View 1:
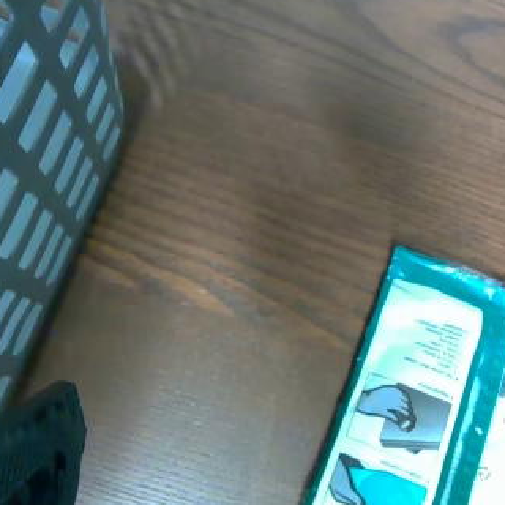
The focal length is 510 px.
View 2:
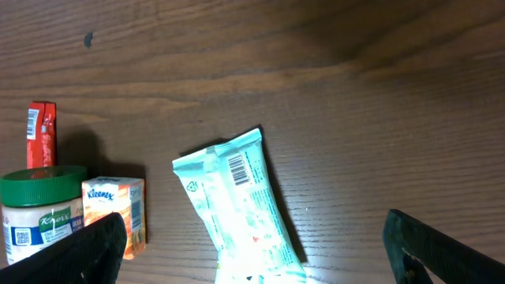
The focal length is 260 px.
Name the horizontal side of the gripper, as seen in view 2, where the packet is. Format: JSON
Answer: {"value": "left"}
